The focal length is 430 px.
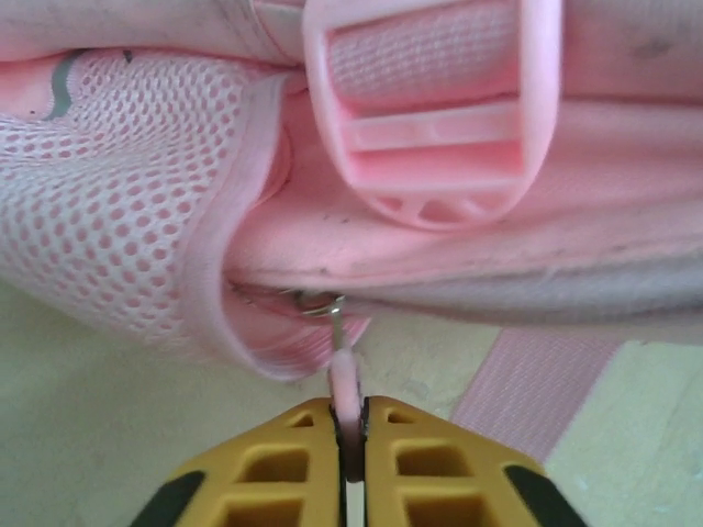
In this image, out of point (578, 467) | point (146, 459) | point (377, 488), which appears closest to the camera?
point (377, 488)

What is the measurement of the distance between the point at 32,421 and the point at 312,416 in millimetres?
133

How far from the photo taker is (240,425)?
0.175 m

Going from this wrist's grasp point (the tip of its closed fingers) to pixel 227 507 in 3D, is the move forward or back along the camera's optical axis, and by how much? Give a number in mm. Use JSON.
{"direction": "back", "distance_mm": 36}

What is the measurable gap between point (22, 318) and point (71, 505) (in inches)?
3.07

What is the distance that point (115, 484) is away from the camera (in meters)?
0.151

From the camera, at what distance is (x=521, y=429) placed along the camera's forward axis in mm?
179

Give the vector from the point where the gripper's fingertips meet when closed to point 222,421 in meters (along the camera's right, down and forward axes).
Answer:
(-0.053, 0.030, 0.081)

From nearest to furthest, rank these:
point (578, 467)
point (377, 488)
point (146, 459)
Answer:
point (377, 488), point (146, 459), point (578, 467)

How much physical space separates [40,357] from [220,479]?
14.9 cm

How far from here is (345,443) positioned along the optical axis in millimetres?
77

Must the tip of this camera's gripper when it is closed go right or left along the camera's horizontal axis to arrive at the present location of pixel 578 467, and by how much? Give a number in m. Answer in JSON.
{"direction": "right", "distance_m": 0.111}

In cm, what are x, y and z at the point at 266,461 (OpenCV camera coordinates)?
(-1.3, 3.3, 7.1)

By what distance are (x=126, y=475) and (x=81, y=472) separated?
0.048ft

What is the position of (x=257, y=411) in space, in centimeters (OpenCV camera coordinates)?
(-3.8, 6.2, 18.1)

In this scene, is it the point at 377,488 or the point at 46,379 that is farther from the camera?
the point at 46,379

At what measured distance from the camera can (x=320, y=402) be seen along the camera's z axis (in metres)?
0.088

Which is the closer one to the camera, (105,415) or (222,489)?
(222,489)

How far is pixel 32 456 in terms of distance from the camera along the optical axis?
0.487 feet

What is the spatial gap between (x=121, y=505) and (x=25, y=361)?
68 mm

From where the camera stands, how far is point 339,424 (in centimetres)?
7.9

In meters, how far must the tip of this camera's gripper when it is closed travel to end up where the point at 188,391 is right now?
0.110

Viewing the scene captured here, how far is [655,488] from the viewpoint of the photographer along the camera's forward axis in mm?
215

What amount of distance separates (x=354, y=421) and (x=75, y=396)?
5.39 inches

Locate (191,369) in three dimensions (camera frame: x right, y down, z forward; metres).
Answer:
(-0.067, 0.045, 0.183)

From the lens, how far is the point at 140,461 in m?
0.157

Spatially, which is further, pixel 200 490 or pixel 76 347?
pixel 76 347
